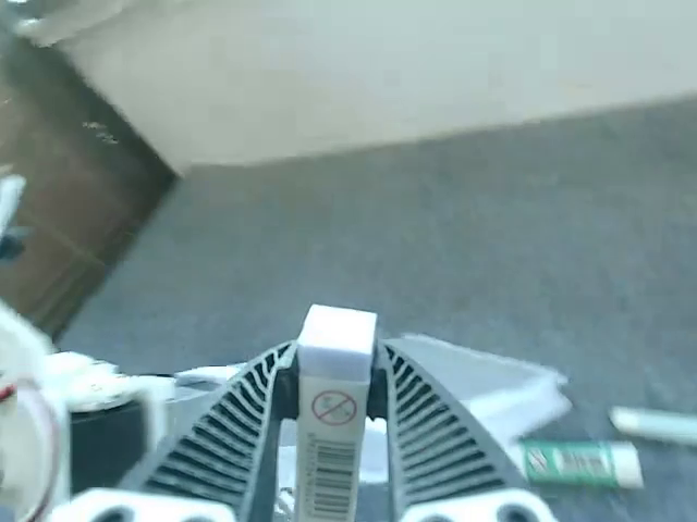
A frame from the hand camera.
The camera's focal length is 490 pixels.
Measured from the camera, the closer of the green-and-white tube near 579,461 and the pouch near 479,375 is the green-and-white tube.
